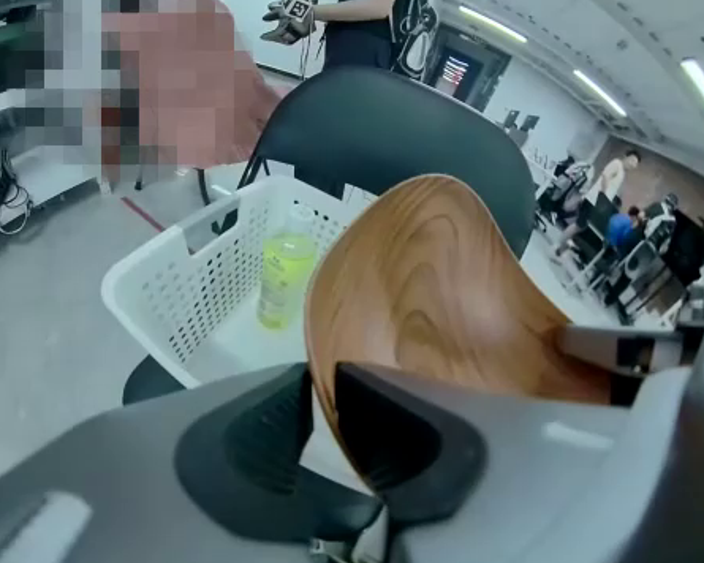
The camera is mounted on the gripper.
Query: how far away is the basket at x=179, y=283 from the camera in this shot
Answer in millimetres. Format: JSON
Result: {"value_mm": 198}
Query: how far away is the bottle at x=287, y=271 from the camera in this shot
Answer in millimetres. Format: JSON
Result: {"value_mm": 254}
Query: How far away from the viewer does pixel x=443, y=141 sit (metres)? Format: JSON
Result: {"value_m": 0.292}
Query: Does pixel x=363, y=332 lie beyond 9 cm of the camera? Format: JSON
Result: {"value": true}
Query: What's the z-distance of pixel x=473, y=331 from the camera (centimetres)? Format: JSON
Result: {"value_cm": 19.9}
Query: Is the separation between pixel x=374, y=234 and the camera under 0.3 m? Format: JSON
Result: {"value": true}
